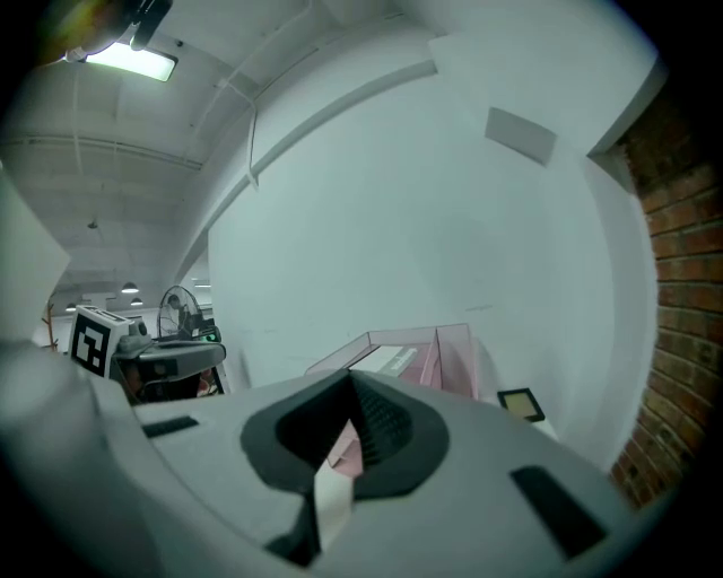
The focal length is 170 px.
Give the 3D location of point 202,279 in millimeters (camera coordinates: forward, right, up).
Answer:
(2059, -2387, 142)

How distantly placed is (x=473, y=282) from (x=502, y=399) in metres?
0.384

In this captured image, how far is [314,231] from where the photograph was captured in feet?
2.341

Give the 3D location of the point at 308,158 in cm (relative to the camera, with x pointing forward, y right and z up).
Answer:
(71.9, -25.5, 65.5)

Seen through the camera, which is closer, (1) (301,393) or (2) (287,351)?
(1) (301,393)

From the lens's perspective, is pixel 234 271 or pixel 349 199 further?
pixel 234 271

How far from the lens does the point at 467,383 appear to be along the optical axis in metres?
0.446

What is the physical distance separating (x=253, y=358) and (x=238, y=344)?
8.61 inches

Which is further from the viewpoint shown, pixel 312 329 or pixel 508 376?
pixel 312 329

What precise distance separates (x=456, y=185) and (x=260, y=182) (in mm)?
1113

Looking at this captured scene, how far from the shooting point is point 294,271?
0.777m

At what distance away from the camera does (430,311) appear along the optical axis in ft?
1.700

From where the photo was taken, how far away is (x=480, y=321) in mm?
450

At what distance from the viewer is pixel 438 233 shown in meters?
0.494

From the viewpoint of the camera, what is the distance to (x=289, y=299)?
0.800m

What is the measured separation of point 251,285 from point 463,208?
114.0cm

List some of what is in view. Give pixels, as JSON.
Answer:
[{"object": "fan", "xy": [179, 307]}]

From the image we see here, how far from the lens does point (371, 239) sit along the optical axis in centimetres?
59.9
